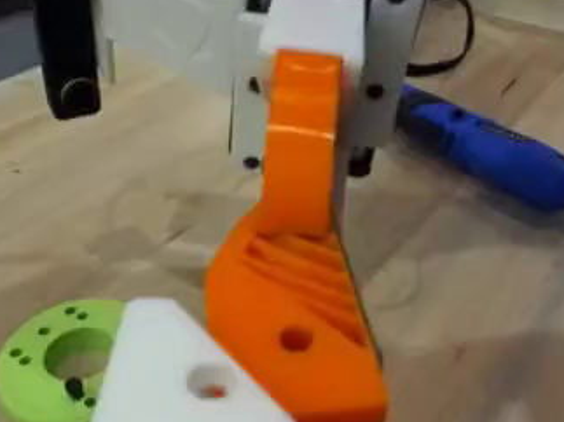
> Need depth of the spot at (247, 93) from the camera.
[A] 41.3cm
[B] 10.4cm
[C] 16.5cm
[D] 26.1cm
[D]
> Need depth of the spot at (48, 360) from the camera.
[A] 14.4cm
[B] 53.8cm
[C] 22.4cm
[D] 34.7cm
[D]
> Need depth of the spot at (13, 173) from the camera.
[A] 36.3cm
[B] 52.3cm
[B]
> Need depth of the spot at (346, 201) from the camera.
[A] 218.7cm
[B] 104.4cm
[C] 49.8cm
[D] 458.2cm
[C]
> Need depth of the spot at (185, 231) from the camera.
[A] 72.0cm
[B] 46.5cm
[B]
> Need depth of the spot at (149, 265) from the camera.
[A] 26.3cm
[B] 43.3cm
[B]
